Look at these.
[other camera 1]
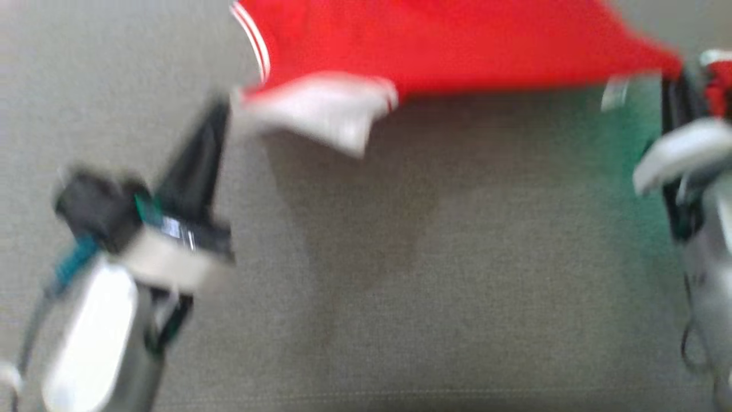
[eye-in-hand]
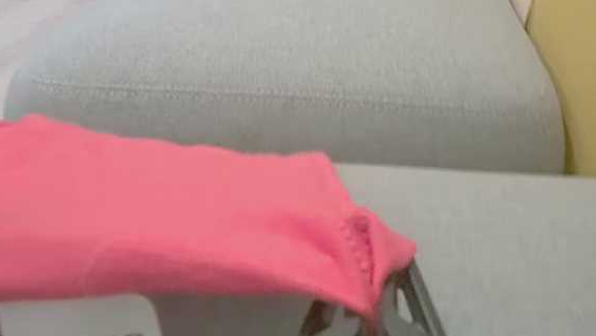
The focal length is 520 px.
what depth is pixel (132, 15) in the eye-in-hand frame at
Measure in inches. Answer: Around 22.9 inches.
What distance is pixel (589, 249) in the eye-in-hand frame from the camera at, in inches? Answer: 9.5 inches.
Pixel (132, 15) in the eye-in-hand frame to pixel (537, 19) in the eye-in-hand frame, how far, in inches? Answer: Roughly 19.1 inches.
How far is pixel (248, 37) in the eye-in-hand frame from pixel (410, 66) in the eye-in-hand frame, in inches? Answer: Looks like 6.4 inches.
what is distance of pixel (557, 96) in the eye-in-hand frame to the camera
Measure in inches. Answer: The camera is 21.5 inches from pixel (557, 96) in the eye-in-hand frame.
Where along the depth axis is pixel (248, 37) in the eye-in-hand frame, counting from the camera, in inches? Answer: Somewhere near 20.8 inches.
